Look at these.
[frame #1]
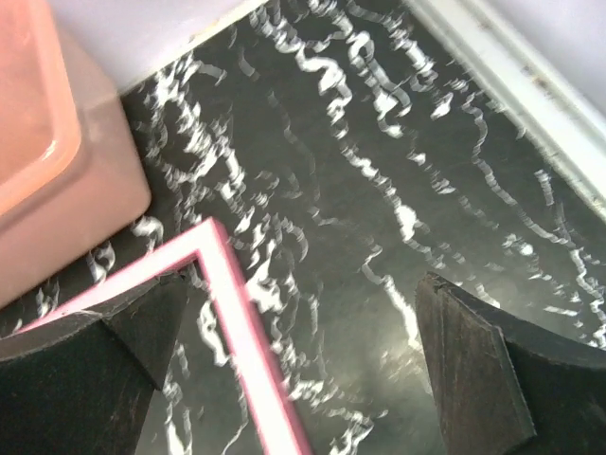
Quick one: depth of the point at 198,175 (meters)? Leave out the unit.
0.395
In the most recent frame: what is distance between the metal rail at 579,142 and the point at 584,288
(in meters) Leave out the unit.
0.109
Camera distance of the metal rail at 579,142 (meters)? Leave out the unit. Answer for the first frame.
0.290
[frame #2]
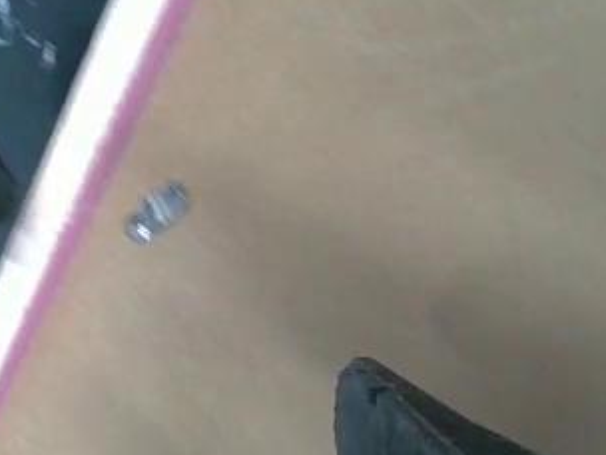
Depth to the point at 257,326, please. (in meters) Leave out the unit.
0.208
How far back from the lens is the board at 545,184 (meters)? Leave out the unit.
0.167
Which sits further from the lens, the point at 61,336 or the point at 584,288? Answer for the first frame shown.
point at 584,288
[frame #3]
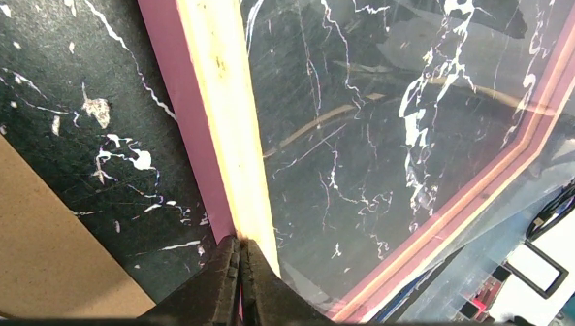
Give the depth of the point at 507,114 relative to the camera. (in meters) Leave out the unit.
0.357
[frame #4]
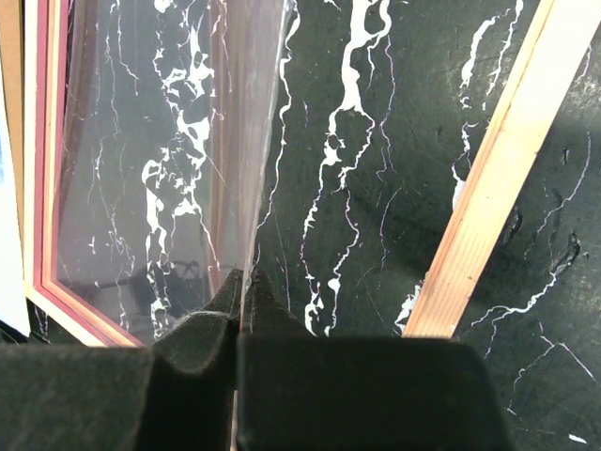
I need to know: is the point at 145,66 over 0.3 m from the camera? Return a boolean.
false
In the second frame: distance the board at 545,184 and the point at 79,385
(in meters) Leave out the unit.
0.144
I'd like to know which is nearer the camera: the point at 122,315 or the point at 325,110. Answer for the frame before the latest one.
point at 122,315
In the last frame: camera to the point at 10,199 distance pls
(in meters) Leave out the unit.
0.365
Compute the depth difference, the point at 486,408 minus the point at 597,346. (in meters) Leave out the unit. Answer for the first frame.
-0.157
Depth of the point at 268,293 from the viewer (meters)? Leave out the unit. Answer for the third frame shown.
0.091
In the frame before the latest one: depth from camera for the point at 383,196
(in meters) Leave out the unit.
0.264
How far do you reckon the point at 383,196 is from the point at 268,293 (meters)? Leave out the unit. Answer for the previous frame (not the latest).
0.184
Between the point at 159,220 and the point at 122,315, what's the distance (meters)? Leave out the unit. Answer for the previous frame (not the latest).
0.038
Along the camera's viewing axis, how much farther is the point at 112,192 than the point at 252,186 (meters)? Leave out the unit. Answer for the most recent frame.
0.060
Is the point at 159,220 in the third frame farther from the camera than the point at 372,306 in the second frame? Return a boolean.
false
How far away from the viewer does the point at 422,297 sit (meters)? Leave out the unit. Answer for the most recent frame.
0.204
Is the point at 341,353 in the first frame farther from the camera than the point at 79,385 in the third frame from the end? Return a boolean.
true
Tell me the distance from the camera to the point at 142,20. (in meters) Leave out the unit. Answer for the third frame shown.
0.102
